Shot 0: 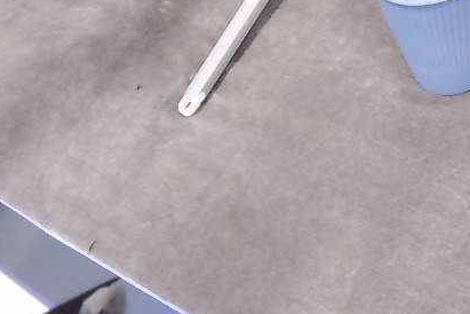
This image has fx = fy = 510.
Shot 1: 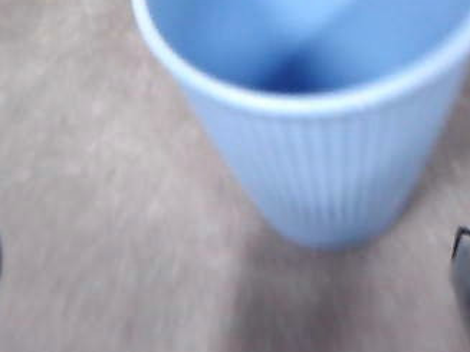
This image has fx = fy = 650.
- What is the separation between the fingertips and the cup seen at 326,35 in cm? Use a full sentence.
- From the end effector fingertips to the cup seen at 326,35 it is 9.8 cm.
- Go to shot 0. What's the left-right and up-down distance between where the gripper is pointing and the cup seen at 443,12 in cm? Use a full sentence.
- The sideways and vertical offset from the gripper's axis to the cup seen at 443,12 is 7.5 cm right and 6.2 cm up.
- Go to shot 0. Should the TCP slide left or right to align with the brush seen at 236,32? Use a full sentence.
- The brush seen at 236,32 is positioned to the gripper's left.
